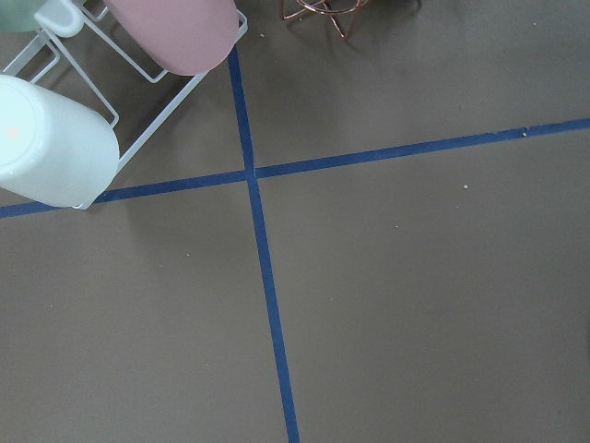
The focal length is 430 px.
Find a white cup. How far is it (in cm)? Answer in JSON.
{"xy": [58, 147], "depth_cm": 24.3}
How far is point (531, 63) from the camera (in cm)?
41.1
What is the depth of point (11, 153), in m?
0.226
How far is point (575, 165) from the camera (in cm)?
41.0
